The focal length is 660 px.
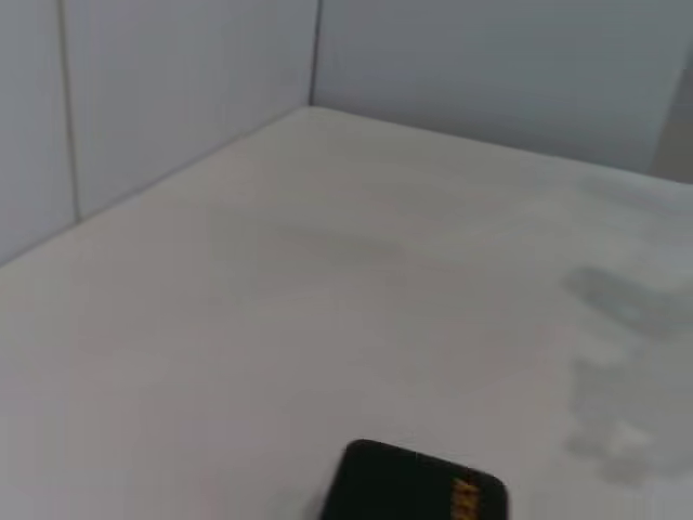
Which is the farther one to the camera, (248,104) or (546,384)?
(248,104)

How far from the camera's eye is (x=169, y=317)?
1.186 ft

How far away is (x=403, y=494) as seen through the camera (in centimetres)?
25.1

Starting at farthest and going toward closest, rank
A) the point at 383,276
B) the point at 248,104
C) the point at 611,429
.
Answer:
the point at 248,104
the point at 383,276
the point at 611,429

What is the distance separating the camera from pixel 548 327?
392mm

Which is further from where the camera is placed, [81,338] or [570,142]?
[570,142]

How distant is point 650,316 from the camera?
1.362 ft

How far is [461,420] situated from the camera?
1.037 feet

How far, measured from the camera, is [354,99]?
2.345ft

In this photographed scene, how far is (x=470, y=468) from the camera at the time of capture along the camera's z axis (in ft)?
0.87

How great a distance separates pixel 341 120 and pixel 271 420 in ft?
1.47

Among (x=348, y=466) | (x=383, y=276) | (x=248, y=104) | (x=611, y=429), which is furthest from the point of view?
(x=248, y=104)

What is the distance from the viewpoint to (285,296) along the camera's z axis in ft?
1.28

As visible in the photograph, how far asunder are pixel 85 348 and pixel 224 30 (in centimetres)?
30.8

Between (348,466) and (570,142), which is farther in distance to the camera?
(570,142)

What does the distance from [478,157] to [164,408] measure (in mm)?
430

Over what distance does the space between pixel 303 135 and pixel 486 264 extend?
25.8cm

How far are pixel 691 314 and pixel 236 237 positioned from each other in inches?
11.72

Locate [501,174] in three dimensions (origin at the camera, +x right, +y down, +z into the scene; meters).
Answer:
(0.148, -0.080, 0.602)

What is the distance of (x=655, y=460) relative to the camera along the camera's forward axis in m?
0.30

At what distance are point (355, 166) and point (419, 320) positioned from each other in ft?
0.76

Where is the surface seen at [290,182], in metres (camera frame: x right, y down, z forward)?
(-0.039, -0.066, 0.536)

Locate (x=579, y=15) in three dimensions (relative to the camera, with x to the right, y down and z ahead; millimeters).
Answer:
(225, -231, 623)
